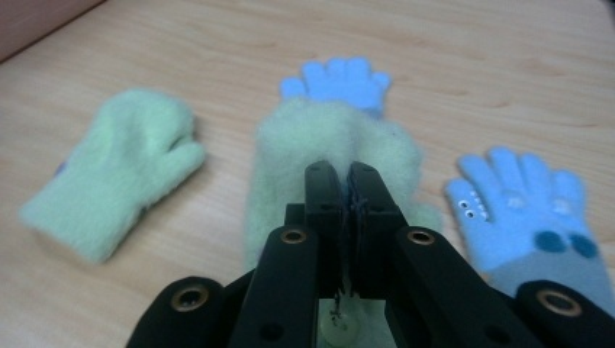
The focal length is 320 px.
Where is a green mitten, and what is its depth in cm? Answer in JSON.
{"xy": [137, 154], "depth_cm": 18.7}
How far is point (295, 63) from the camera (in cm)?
27.8
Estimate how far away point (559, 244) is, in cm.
16.7
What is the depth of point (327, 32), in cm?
30.7
